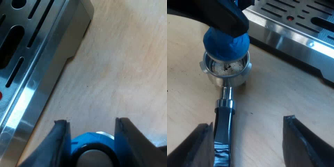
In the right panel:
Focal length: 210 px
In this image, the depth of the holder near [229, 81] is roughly 26.0cm.
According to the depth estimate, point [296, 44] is 30.5cm from the camera.
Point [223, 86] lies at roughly 27.1cm from the camera.
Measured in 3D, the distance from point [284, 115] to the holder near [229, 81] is 9.3cm.
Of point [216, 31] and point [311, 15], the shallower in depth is point [216, 31].
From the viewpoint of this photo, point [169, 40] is 37.3cm away.
